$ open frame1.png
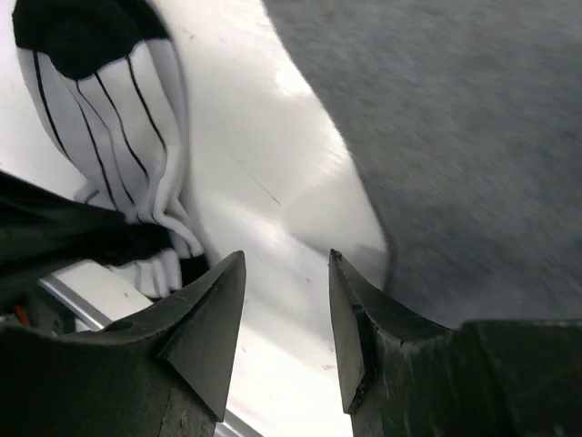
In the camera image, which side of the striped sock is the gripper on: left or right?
right
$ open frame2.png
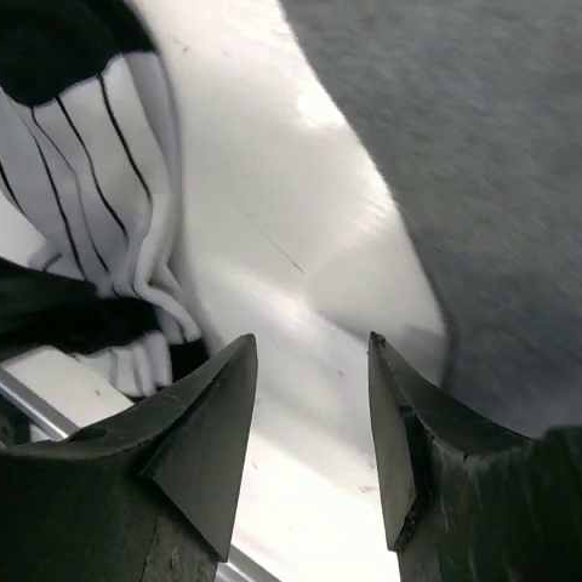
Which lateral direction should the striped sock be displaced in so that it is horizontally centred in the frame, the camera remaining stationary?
right
